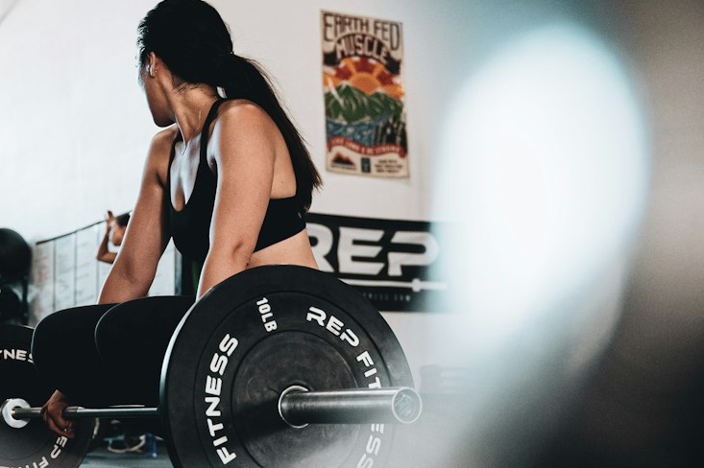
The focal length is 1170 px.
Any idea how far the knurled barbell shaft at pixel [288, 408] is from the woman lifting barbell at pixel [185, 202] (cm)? 100.5 centimeters.
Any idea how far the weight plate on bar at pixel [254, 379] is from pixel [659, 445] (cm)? 75.7 centimeters.
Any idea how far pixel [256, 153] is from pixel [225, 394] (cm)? 71.9 centimeters.
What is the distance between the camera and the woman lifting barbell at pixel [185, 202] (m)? 3.070 meters.
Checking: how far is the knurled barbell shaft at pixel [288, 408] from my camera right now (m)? 2.211 meters.
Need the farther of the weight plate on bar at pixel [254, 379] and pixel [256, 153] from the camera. Pixel [256, 153].
